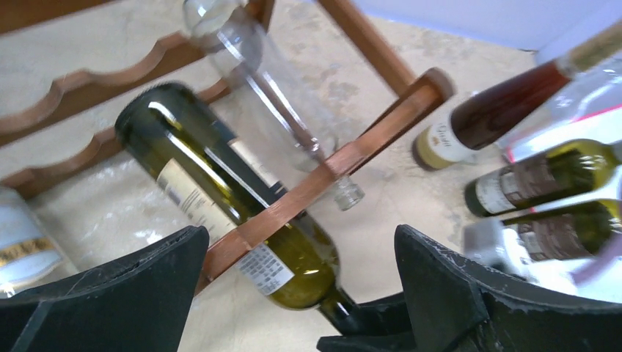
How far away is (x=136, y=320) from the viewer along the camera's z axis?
0.295ft

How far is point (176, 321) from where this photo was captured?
0.12m

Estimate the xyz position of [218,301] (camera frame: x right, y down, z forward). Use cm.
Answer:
(-12.1, 15.2, 39.1)

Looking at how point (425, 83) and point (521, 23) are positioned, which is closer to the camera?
point (425, 83)

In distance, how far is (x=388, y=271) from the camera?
0.48 metres

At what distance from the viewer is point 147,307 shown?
0.312 ft

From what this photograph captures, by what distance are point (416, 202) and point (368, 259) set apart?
0.446ft

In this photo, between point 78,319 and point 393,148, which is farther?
point 393,148

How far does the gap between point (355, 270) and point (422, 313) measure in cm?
36.0

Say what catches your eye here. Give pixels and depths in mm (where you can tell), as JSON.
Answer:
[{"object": "clear empty bottle", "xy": [257, 81]}, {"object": "reddish-brown rail", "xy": [323, 180], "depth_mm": 206}]

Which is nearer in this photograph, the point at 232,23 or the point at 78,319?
the point at 78,319

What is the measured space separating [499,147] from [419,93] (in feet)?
1.58

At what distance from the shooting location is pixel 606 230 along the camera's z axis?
37.4cm

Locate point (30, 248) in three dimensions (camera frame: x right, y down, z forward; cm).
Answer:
(-26.7, 6.5, 29.1)

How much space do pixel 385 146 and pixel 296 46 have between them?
1.213ft

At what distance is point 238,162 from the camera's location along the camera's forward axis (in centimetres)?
23.1

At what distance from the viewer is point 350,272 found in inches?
17.98

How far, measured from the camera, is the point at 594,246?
1.264 feet
